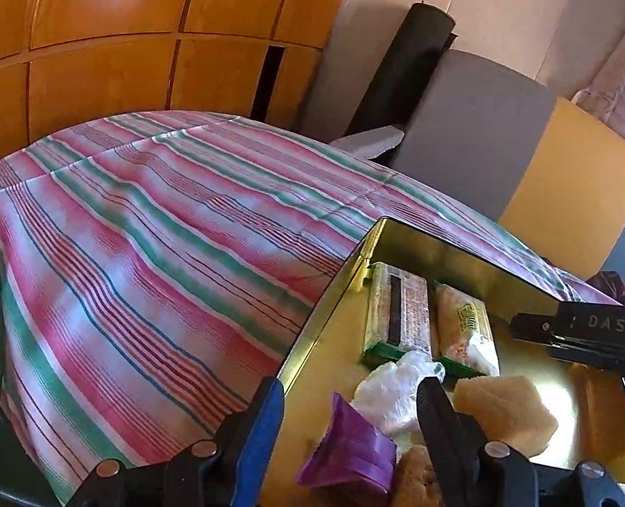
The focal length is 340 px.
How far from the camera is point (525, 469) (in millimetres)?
54

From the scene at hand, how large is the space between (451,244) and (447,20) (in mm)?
1073

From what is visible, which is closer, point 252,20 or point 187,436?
point 187,436

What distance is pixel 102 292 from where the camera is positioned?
22.2 cm

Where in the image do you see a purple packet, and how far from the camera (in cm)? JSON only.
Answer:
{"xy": [351, 454], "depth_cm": 13.5}

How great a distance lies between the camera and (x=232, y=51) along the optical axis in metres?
0.837

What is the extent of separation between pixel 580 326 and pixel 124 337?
10.62 inches

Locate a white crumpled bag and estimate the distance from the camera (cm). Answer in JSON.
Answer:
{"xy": [395, 394], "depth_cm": 17.0}

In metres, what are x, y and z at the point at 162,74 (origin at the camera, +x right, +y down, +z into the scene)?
(-0.370, -0.441, 0.684)

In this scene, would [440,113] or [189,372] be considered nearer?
[189,372]

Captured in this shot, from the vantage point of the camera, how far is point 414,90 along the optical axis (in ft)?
3.224

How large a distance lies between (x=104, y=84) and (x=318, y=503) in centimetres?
78.5

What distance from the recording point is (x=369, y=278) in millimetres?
311

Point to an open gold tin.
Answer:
(334, 295)

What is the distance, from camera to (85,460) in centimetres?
12.8

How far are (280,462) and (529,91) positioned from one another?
111.3 cm

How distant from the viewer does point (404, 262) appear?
1.067ft

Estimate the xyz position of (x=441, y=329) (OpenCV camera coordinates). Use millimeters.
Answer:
(107, 62, 260)

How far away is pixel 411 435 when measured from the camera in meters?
0.161

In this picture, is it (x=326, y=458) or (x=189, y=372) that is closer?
(x=326, y=458)
